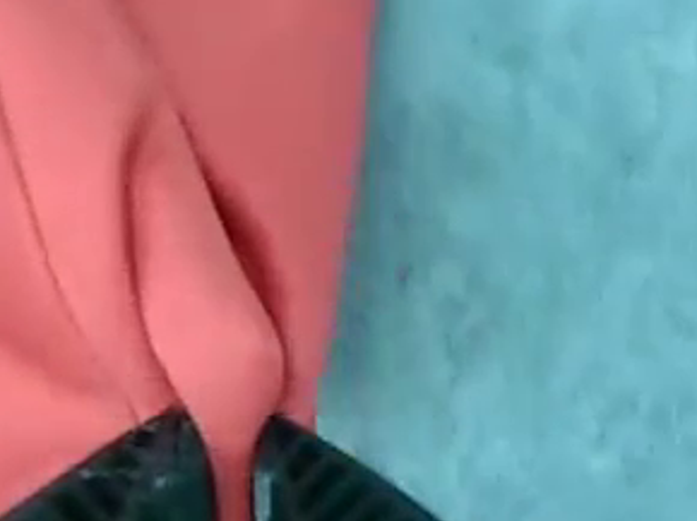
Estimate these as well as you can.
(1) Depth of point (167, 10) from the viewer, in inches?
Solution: 6.5 in.
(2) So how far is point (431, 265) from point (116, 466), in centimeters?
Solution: 12.1 cm.
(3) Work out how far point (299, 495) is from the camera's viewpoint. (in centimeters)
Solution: 11.9 cm.
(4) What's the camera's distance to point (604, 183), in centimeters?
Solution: 23.1 cm.
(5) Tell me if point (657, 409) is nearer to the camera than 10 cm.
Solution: No.
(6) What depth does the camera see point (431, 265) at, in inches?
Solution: 9.1 in.
